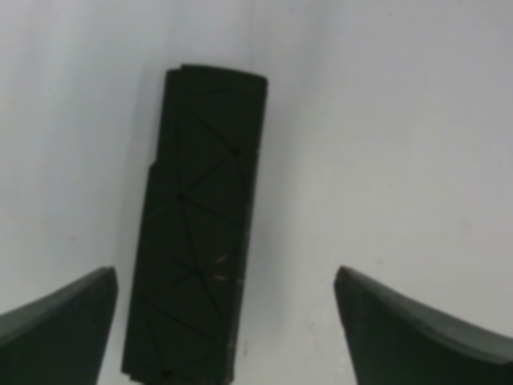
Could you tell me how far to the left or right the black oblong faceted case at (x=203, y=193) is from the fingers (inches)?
0.4 inches left
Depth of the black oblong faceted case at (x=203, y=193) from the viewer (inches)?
Roughly 7.4 inches
